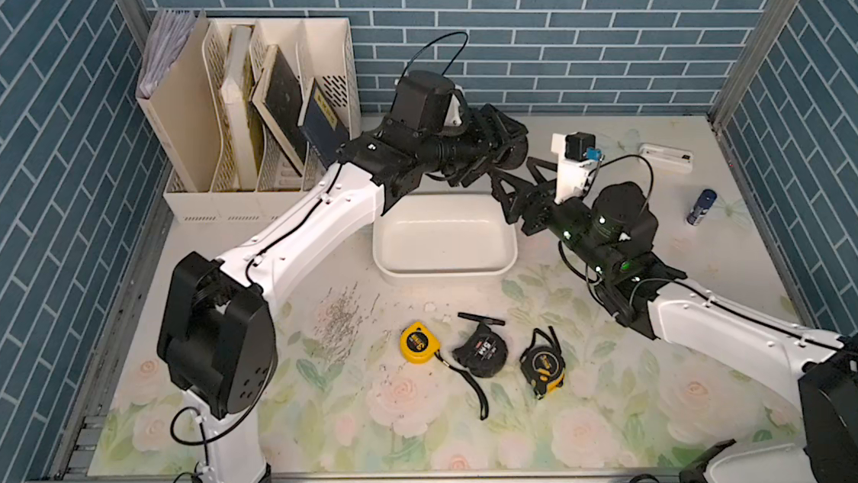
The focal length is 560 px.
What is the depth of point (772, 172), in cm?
109.9
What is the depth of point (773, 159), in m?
1.098
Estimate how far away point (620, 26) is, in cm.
109.0
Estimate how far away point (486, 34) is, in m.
1.110
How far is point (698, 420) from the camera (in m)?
0.847
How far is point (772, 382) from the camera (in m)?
0.503
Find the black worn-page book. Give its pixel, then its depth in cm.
(276, 100), 100.4 cm
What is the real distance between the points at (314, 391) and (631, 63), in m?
0.875
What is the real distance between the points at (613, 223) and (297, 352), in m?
0.553
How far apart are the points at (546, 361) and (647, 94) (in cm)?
66.2
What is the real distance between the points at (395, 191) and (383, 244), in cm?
42.1
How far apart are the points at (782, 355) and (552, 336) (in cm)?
45.5
